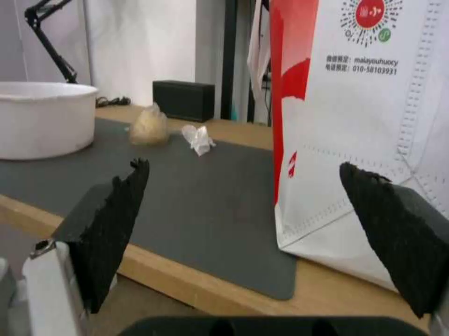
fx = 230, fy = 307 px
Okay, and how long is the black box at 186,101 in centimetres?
23 centimetres.
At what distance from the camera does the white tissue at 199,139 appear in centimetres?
About 53 centimetres.
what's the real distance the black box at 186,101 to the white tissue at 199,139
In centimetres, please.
It comes to 31 centimetres.
